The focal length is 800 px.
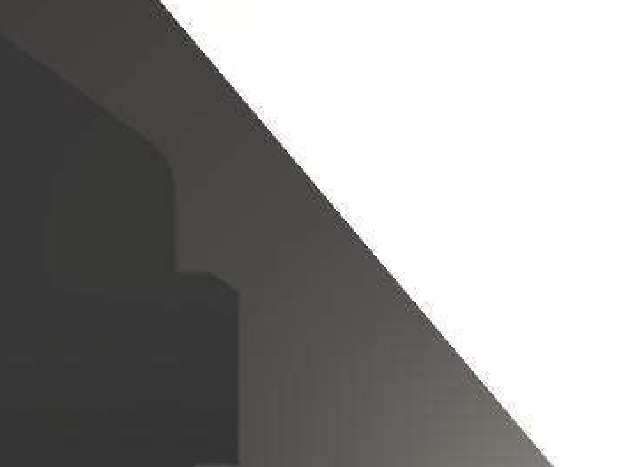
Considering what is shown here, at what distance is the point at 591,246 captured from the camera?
0.406 feet

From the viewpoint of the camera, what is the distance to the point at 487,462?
121mm

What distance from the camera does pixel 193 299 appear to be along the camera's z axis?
0.12 meters

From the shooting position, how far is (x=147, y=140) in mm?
116

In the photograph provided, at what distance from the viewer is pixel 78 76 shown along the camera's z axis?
115mm

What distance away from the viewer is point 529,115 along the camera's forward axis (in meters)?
0.12

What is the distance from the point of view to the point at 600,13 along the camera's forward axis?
125 mm

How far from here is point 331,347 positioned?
0.12 meters

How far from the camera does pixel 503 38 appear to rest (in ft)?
0.40
